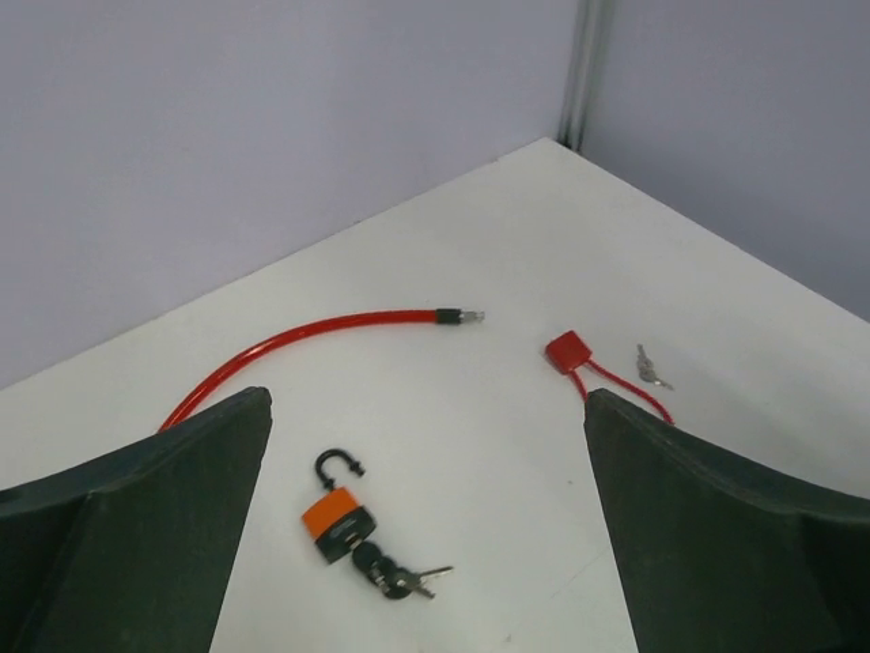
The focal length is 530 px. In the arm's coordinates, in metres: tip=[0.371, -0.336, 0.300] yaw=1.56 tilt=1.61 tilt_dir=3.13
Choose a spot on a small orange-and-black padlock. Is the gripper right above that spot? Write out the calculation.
Small orange-and-black padlock: at (336, 520)
Where the gripper would land: (428, 639)
Offset right in the picture ≈ -0.070 m
Offset up in the picture ≈ 0.075 m
Picture right, in the arm's axes = (cos(yaw), sin(yaw)) = (cos(1.56), sin(1.56)) = (0.011, 1.000)
Picture up, in the arm's axes = (-sin(yaw), cos(yaw)) = (-1.000, 0.011)
Move = offset right × picture right + offset up × picture up = -0.070 × (0.011, 1.000) + 0.075 × (-1.000, 0.011) = (-0.076, -0.069) m
Target = tip + move = (0.371, -0.336) + (-0.076, -0.069) = (0.295, -0.405) m
Length of the move = √((-0.076)² + (-0.069)²) = 0.103 m
Lined up (within 0.02 m)? 0.103 ≥ 0.02, so no
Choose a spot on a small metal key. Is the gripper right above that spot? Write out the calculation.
Small metal key: at (647, 374)
Where the gripper would land: (428, 639)
Offset right in the picture ≈ 0.207 m
Offset up in the picture ≈ 0.219 m
Picture right, in the arm's axes = (cos(yaw), sin(yaw)) = (cos(1.56), sin(1.56)) = (0.011, 1.000)
Picture up, in the arm's axes = (-sin(yaw), cos(yaw)) = (-1.000, 0.011)
Move = offset right × picture right + offset up × picture up = 0.207 × (0.011, 1.000) + 0.219 × (-1.000, 0.011) = (-0.217, 0.209) m
Target = tip + move = (0.371, -0.336) + (-0.217, 0.209) = (0.154, -0.127) m
Length of the move = √((-0.217)² + 0.209²) = 0.301 m
Lined up (within 0.02 m)? 0.301 ≥ 0.02, so no
